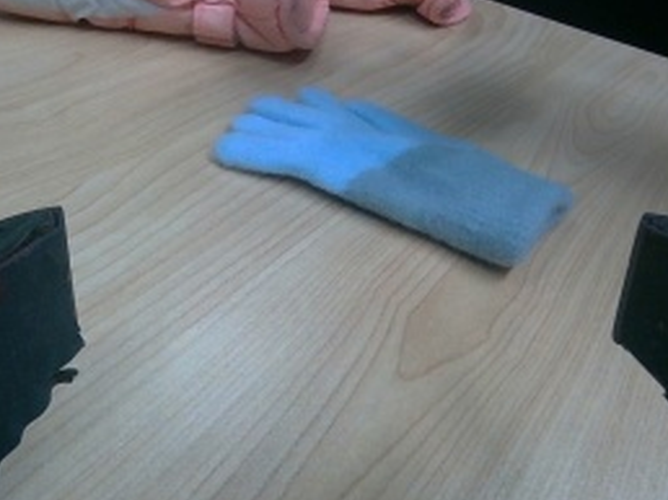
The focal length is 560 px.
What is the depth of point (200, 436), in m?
0.133
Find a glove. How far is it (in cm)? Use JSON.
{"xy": [412, 174], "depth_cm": 20.8}
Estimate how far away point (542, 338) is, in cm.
17.1
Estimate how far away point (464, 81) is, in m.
0.319
